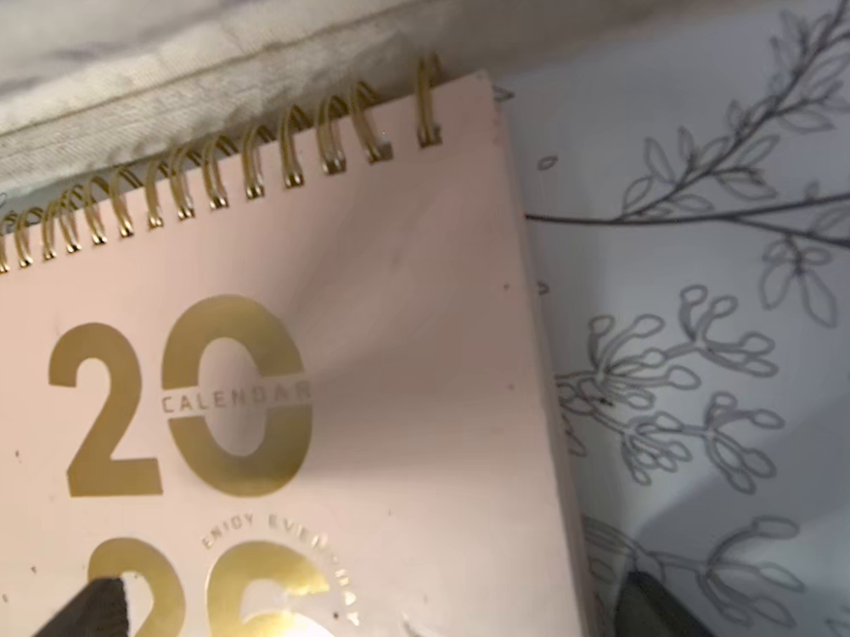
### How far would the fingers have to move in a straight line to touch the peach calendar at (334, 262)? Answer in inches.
2.1 inches away.

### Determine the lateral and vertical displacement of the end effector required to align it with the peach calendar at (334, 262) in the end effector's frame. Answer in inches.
Move the gripper 0.2 inches left and 1.8 inches up.

